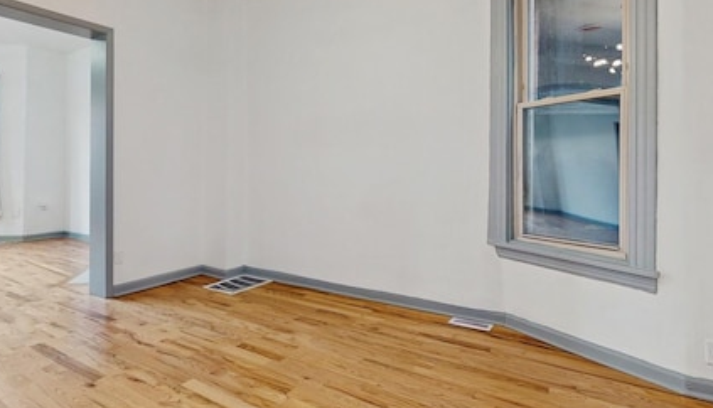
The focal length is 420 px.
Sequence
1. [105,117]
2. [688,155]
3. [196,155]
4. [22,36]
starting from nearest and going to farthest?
[688,155] → [105,117] → [196,155] → [22,36]

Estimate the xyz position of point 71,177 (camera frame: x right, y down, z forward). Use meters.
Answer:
(-4.74, -0.45, 6.60)

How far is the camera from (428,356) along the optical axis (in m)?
2.70

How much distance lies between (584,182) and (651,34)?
3.06 ft

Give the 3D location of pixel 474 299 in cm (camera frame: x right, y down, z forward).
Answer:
(88, 70, 331)

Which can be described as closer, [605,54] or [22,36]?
[605,54]

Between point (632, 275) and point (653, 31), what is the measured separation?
132cm

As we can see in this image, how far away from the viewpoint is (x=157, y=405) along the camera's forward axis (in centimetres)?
206

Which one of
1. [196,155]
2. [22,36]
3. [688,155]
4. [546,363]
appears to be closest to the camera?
[688,155]

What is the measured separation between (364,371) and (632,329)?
59.5 inches

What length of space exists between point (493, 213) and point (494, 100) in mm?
817

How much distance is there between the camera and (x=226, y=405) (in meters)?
2.08

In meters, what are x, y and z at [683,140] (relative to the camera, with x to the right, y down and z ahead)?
(1.65, -0.34, 2.23)

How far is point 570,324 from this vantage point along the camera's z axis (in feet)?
9.23

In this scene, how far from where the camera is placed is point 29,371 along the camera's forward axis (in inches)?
91.1

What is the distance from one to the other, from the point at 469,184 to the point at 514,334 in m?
1.09

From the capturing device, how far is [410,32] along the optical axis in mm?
3355

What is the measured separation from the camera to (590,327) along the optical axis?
2708 mm

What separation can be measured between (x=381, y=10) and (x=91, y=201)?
3062 mm

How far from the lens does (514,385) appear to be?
2388mm

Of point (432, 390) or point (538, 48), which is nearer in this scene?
point (432, 390)

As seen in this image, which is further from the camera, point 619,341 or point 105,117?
point 105,117

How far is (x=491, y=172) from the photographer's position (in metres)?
3.12
